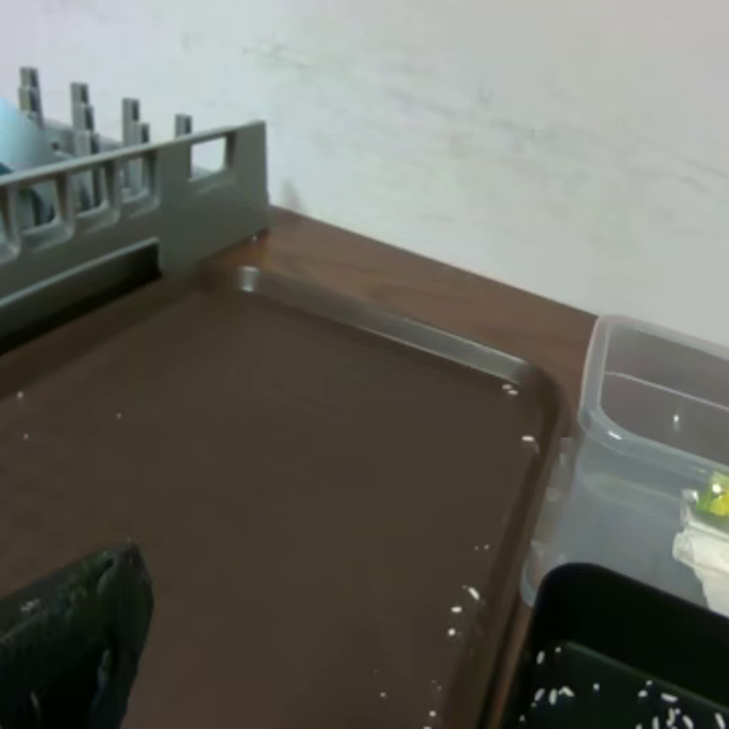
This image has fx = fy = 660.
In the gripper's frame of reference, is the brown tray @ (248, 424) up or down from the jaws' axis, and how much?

down by 11.7 centimeters

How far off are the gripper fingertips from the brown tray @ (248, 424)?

30.6 centimeters

